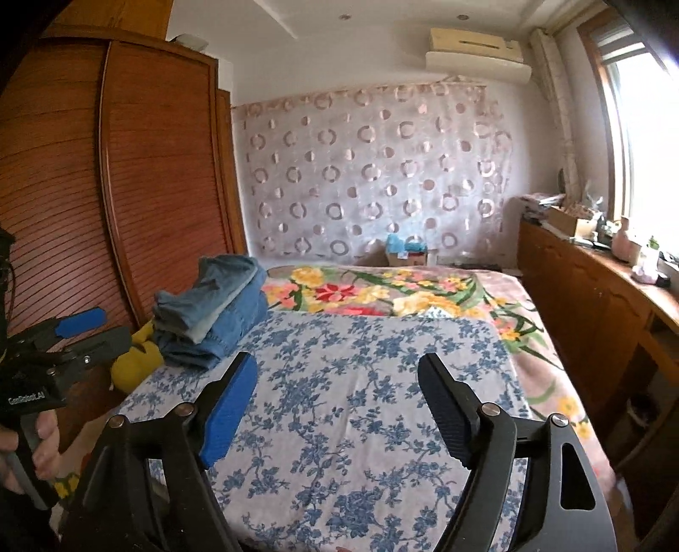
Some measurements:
Query: Ranking the surface at (285, 407) and the wardrobe seen at (127, 191) by distance from the camera, which comes out farther?
Result: The wardrobe seen at (127, 191)
Query: Which one's further back, the surface at (510, 120) or the surface at (498, 372)?
Result: The surface at (510, 120)
Query: how far apart the surface at (208, 364) and the wardrobe seen at (127, 191)
In millimetres, please.
Result: Around 762 mm
Query: Let me know the depth of the surface at (208, 364). In millimetres, please.
Result: Around 420 mm
Query: Going by depth from the camera, is the surface at (210, 354) the nearer one relative to the surface at (410, 491)? Answer yes or no.
Result: No
Query: Give the depth of the surface at (376, 126) relative to the camera. In millimetres, please.
Result: Around 1672 mm
Query: What is the direct line distance between the surface at (376, 126) and the surface at (410, 491)? In millimetres, please.
Result: Around 2049 mm
